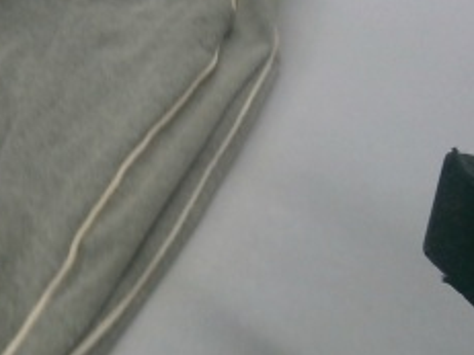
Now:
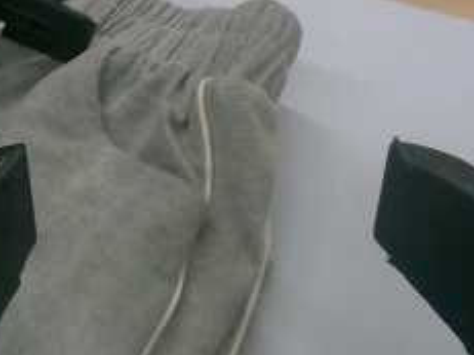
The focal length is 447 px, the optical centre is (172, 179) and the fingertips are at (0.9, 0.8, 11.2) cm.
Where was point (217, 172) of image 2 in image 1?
out of view
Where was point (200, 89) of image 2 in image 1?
out of view
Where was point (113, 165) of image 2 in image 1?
out of view
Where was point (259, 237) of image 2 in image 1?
[271, 30]
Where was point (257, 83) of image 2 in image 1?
out of view
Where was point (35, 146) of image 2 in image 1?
out of view
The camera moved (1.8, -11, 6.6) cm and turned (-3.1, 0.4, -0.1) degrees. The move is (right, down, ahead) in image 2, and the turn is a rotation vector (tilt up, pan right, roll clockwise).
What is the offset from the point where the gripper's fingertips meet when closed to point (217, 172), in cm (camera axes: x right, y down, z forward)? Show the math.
Same point in image 1: out of view, so can't triangulate
Estimated depth ≈ 17.8 cm
Right of the camera = (x - centre x) · depth / focal length = (217 - 172) · 17.8 / 447 = 1.8 cm
Down from the camera = (y - centre y) · depth / focal length = (172 - 179) · 17.8 / 447 = -0.3 cm
Offset = (right, down, depth) - fingertips = (1.8, -0.3, 17.8) - (0.9, 0.8, 11.2) = (0.9, -1.1, 6.6) cm
If I closed now, would that point be between the fingertips? no
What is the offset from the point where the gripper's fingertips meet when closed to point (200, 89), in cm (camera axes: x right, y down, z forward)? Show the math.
Same point in image 1: out of view, so can't triangulate
Estimated depth ≈ 19.3 cm
Right of the camera = (x - centre x) · depth / focal length = (200 - 172) · 19.3 / 447 = 1.2 cm
Down from the camera = (y - centre y) · depth / focal length = (89 - 179) · 19.3 / 447 = -3.9 cm
Offset = (right, down, depth) - fingertips = (1.2, -3.9, 19.3) - (0.9, 0.8, 11.2) = (0.3, -4.7, 8.1) cm
If I closed now, would that point be between the fingertips? no
